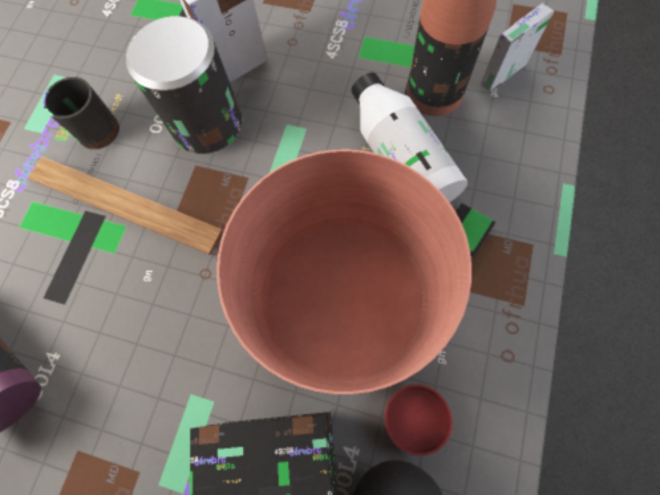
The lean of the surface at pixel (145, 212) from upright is 90 degrees.
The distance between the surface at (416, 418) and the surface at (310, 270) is 15 centimeters.
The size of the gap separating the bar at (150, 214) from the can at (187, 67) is 6 centimeters.
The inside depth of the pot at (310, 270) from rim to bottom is 11 centimeters.
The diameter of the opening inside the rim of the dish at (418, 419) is 5 centimeters.
